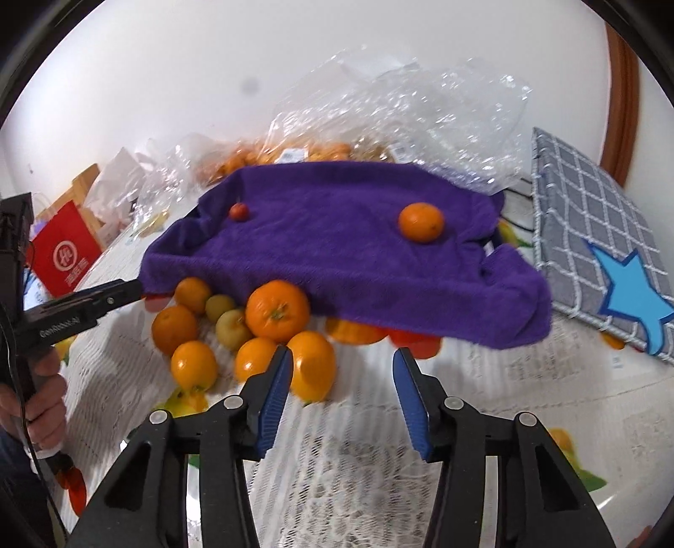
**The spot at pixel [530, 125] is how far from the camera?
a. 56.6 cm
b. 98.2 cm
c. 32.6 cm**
c

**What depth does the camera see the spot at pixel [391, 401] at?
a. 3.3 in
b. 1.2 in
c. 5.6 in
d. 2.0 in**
c

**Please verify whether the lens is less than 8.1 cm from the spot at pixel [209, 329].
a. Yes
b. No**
b

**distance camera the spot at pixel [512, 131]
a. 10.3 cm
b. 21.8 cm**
b

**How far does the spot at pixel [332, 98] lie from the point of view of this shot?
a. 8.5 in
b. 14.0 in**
b

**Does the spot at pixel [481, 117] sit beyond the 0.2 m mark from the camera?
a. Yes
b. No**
a

